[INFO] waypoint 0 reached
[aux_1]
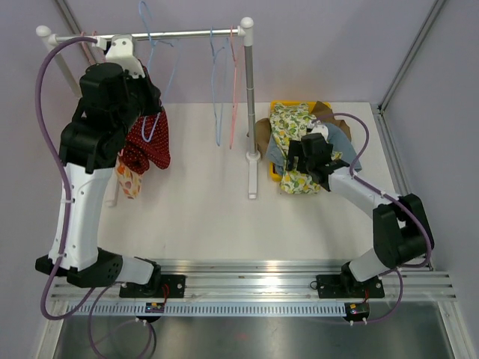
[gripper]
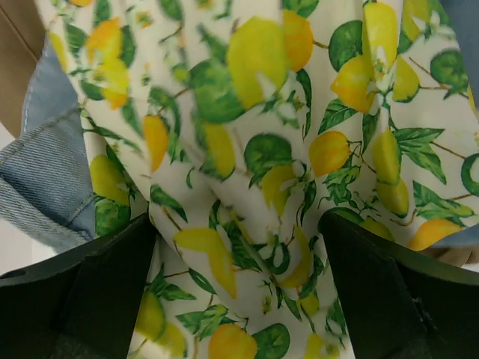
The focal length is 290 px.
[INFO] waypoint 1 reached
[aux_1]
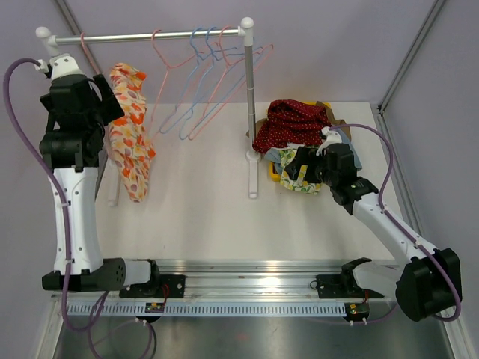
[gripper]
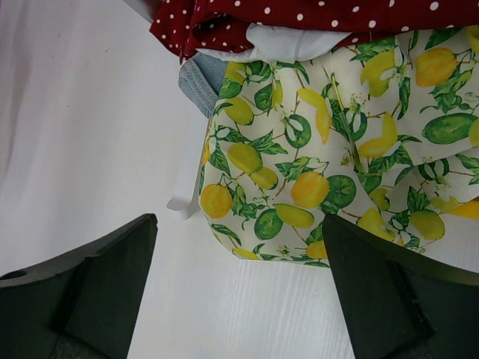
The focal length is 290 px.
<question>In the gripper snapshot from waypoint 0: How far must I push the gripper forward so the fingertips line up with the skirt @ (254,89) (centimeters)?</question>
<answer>1.0 cm ahead.</answer>
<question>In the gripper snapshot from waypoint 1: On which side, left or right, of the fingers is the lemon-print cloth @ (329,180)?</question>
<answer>right</answer>
